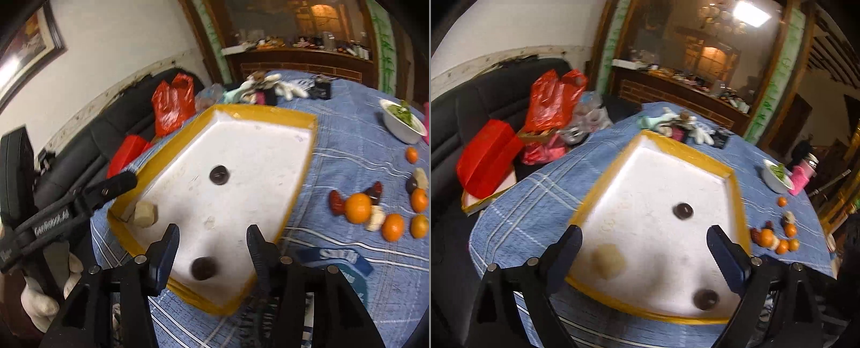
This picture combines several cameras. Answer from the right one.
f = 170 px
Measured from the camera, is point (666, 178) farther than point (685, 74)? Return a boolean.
false
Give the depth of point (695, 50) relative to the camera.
102.2 cm
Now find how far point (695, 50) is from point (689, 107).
55.3 cm
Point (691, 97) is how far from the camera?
110.6 cm
